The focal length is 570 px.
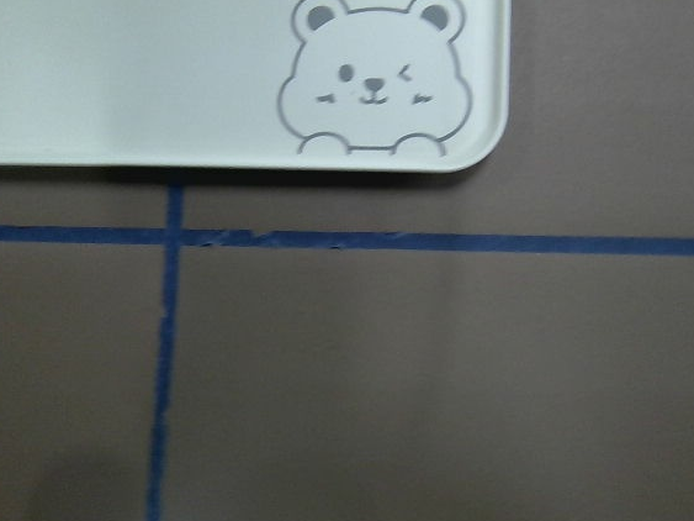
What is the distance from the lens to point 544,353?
12.55 inches

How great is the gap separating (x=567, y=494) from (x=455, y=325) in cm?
11.1

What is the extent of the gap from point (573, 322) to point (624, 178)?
0.087m

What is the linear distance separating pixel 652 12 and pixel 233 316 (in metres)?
0.300

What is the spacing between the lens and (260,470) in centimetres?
33.0

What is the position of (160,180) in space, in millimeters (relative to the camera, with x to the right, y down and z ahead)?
(-112, -48, 344)

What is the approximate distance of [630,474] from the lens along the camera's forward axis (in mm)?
312

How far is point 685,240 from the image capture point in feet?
1.031

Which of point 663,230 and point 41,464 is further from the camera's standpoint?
point 41,464

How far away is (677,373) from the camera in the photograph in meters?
0.312

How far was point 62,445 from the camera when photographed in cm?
34.2

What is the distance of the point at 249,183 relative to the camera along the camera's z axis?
33.9cm

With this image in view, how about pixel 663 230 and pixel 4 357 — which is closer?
pixel 663 230

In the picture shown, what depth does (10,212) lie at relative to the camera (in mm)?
352

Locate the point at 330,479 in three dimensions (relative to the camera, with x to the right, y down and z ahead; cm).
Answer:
(-0.9, 12.4, 32.6)

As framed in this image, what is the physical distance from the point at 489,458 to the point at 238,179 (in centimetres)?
21.6

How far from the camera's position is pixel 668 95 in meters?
0.319

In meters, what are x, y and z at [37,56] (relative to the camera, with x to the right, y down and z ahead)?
(-0.192, -0.127, 0.354)

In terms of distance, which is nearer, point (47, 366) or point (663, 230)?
point (663, 230)

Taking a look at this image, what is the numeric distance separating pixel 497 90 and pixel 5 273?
313mm

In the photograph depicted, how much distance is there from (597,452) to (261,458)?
18.8 centimetres
